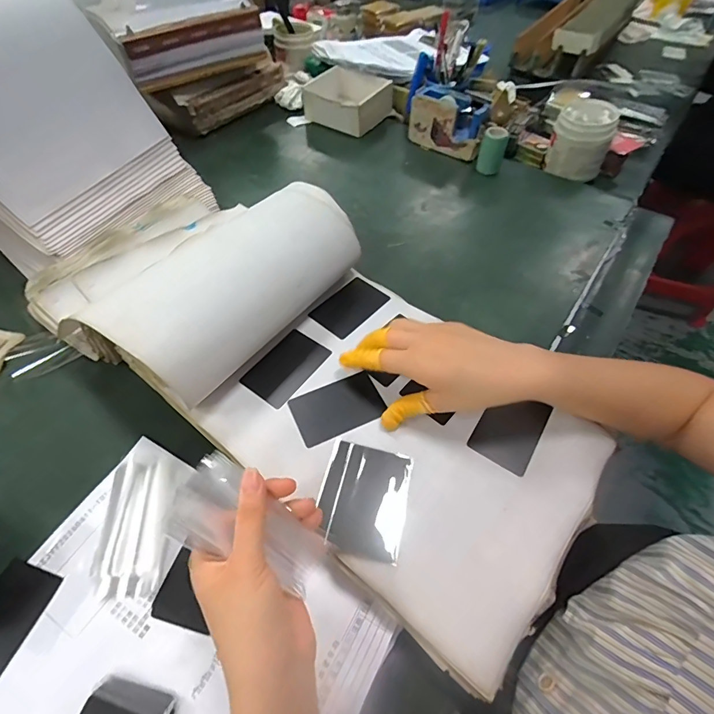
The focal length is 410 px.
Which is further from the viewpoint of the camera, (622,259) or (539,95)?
(539,95)

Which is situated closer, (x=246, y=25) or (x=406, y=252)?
(x=406, y=252)

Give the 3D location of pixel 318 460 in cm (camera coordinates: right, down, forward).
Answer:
(-3.4, 9.1, 35.9)

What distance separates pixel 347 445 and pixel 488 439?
0.128 m

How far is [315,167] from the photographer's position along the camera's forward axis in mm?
730

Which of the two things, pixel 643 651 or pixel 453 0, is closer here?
pixel 643 651

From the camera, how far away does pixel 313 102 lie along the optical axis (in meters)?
0.776

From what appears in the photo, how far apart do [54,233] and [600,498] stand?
138.5 cm

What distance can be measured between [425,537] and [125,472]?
0.284 m

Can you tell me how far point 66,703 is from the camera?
0.296 metres

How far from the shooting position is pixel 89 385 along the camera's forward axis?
45.3 centimetres

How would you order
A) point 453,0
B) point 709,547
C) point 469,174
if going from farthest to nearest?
point 453,0, point 469,174, point 709,547

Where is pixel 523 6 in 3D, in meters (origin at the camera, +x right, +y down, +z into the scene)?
(0.536, -1.129, 1.314)

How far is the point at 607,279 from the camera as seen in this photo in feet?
1.875

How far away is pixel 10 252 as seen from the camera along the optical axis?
561mm

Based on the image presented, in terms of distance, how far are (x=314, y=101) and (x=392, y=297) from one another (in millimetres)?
523

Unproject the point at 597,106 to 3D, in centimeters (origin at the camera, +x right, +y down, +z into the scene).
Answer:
(40.9, -42.7, 69.5)

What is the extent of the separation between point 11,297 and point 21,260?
0.205ft

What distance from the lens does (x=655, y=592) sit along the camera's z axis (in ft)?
0.901

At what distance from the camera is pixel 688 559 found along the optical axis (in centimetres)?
28.5

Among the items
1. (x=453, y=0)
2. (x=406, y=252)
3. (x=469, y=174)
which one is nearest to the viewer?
(x=406, y=252)

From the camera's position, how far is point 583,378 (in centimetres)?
34.3

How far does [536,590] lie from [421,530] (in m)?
0.095
